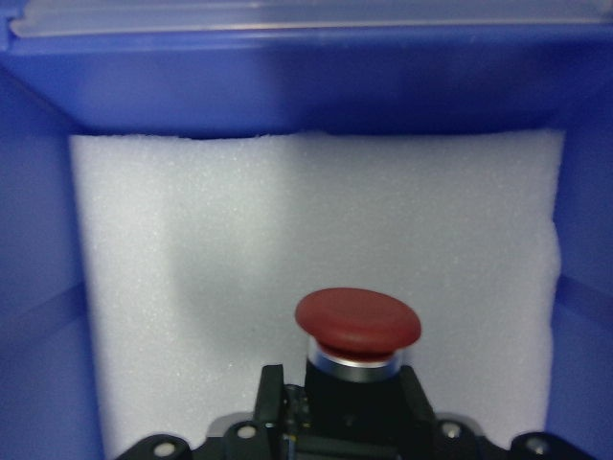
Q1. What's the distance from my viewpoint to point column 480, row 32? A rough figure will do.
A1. 11 centimetres

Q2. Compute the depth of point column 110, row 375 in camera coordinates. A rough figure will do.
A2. 17 centimetres

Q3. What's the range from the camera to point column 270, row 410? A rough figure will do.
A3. 12 centimetres

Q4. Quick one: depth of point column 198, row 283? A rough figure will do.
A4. 16 centimetres

